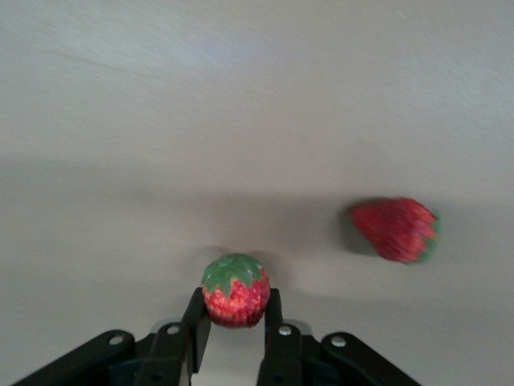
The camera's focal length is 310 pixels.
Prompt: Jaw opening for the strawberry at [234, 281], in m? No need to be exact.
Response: around 0.03 meters

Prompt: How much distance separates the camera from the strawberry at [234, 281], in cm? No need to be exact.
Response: around 13 centimeters

